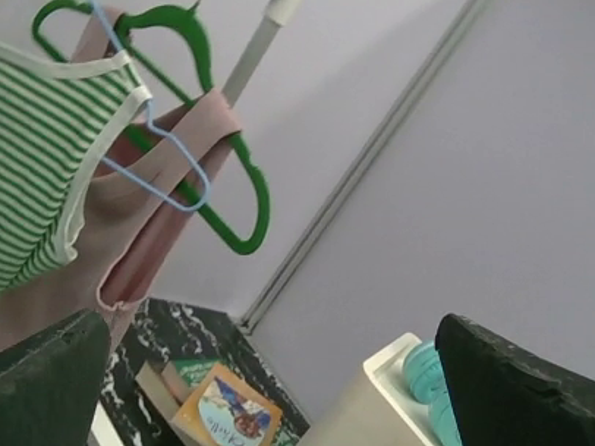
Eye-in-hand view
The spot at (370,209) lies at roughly 117.5 cm from the camera.
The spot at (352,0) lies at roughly 97.4 cm from the camera.
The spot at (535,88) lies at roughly 102.7 cm from the camera.
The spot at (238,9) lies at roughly 86.0 cm from the camera.
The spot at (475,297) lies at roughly 100.3 cm from the camera.
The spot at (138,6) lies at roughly 77.2 cm from the camera.
